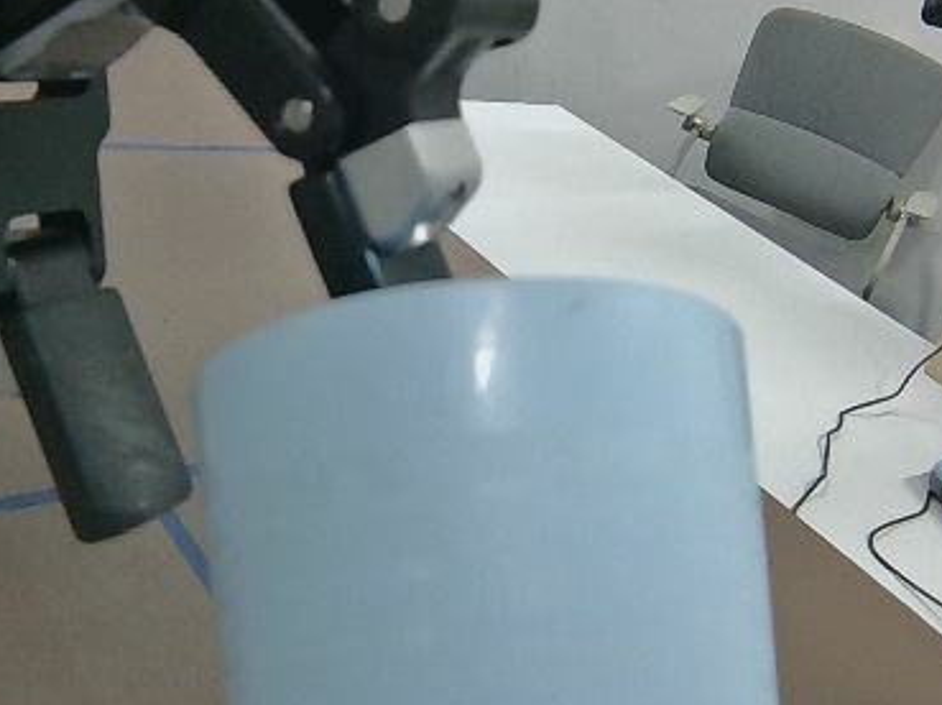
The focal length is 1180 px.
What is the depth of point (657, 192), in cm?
161.3
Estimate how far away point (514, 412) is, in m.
0.12
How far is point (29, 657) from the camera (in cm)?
50.0
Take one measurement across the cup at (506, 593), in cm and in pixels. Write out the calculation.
True size: about 6.1 cm
Edge pixels: (220, 616), (764, 574)
Apparent size = sqrt((764 - 220)^2 + (616 - 574)^2) = 546 px
